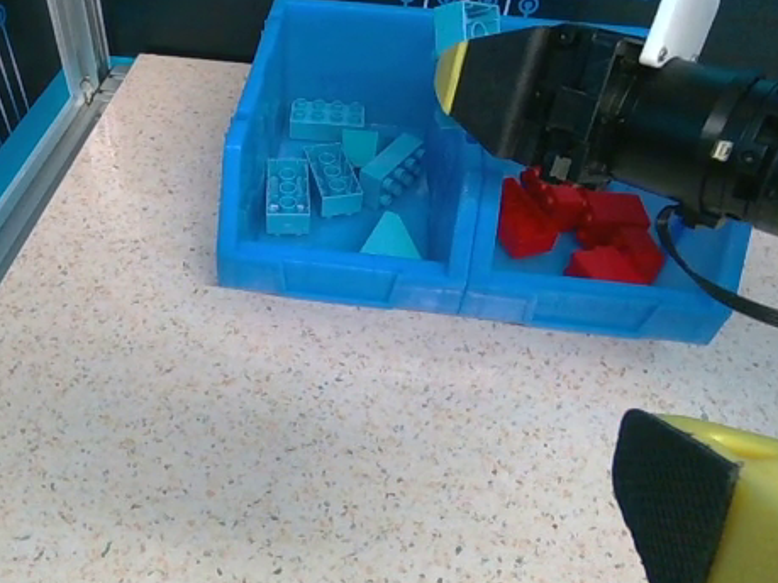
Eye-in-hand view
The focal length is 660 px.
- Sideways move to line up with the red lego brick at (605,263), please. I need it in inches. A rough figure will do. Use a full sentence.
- The lateral move that lines the hand up with the red lego brick at (605,263) is 8 inches to the right.
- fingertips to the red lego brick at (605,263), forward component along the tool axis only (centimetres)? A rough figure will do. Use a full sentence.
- Measured along the approach axis, the fingertips are short of the red lego brick at (605,263) by 30 centimetres.
